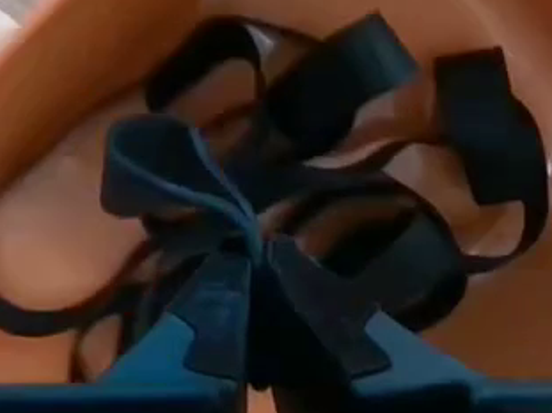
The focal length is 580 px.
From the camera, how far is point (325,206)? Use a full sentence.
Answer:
Relative to the camera, point (325,206) sits at a depth of 20.2 centimetres.
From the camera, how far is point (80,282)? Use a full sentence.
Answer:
Relative to the camera, point (80,282) sits at a depth of 20.5 centimetres.
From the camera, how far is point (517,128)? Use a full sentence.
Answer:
Relative to the camera, point (517,128) sits at a depth of 19.9 centimetres.
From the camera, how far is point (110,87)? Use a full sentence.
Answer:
Relative to the camera, point (110,87) sits at a depth of 18.2 centimetres.
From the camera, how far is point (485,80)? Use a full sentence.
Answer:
Relative to the camera, point (485,80) sits at a depth of 19.5 centimetres.
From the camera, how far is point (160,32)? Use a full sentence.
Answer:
Relative to the camera, point (160,32) sits at a depth of 17.7 centimetres.
